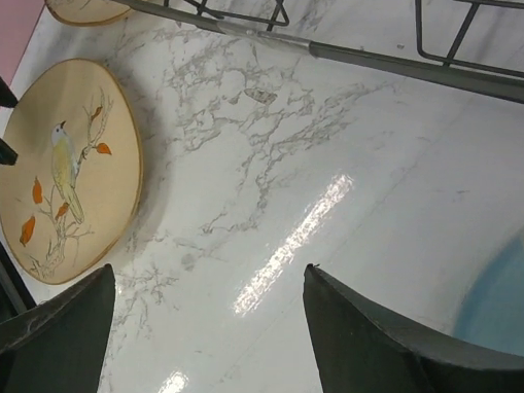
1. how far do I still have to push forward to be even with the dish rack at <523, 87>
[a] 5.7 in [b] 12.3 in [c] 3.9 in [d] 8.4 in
c
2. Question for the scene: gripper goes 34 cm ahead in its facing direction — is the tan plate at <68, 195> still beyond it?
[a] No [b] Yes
a
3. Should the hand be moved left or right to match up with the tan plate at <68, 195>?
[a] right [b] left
b
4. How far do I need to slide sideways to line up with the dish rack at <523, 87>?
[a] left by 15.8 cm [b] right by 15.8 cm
b
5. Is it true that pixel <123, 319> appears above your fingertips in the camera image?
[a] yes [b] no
b
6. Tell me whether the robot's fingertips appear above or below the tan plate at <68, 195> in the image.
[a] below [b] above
a
